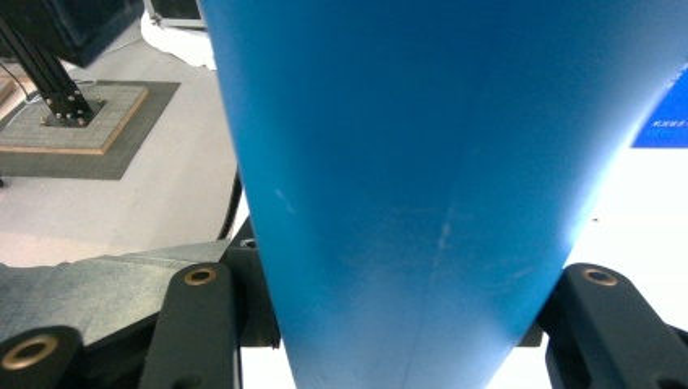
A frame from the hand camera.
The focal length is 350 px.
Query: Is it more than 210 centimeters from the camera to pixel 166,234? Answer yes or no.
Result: no
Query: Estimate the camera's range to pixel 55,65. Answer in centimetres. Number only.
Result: 120.9
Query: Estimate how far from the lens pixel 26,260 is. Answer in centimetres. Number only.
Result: 94.2
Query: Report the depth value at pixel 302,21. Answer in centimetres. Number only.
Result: 3.3
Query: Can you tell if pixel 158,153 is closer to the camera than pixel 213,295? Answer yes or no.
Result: no
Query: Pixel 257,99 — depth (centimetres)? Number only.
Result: 4.0
